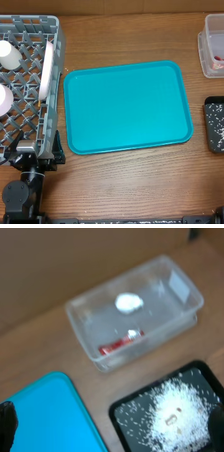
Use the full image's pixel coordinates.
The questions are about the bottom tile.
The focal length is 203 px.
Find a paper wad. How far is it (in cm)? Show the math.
Position in the image: (128, 302)
Edges: (119, 311), (136, 294)
Size in pixels = √((136 - 119)² + (311 - 294)²) = 24 px
Actual size ≈ 7.1 cm
Distance from the camera = focal length × actual size / size in pixels = 203 × 7.1 / 24 = 60.1 cm
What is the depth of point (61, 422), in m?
0.525
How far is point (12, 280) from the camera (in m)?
0.519
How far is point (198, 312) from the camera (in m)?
0.600
